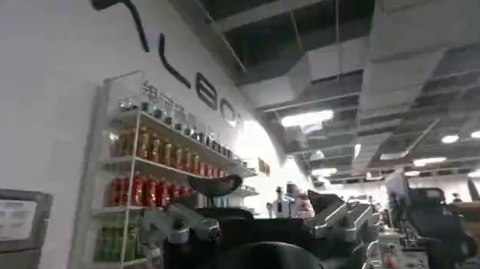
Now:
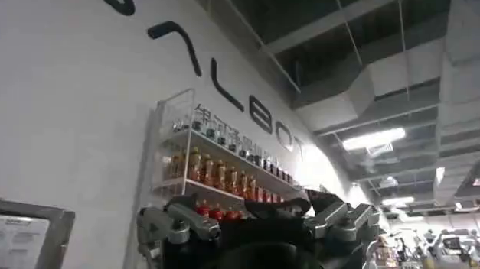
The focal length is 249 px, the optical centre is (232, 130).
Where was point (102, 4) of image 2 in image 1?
out of view
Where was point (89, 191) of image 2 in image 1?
out of view
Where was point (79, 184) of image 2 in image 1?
out of view
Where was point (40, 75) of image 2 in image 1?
out of view
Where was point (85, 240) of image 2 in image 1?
out of view
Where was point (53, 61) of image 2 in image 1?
out of view
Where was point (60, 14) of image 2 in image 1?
out of view
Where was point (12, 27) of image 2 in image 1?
out of view
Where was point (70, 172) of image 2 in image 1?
out of view
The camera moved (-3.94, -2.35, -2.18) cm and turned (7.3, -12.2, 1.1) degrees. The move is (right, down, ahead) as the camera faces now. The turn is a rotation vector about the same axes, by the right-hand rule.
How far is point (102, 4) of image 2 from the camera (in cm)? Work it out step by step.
Same point in image 1: out of view, so can't triangulate
Depth by eye ≈ 49.3 cm
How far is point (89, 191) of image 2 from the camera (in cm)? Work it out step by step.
Same point in image 1: out of view, so can't triangulate
Depth by eye ≈ 36.7 cm
